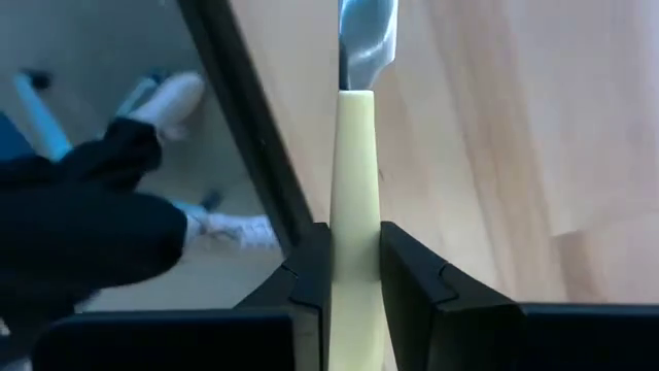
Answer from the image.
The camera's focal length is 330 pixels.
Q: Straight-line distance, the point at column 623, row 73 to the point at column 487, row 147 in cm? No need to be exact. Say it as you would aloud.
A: Five centimetres
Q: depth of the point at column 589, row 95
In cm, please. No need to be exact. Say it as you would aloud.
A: Twelve centimetres
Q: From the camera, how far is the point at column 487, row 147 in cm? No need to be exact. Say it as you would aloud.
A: Thirteen centimetres
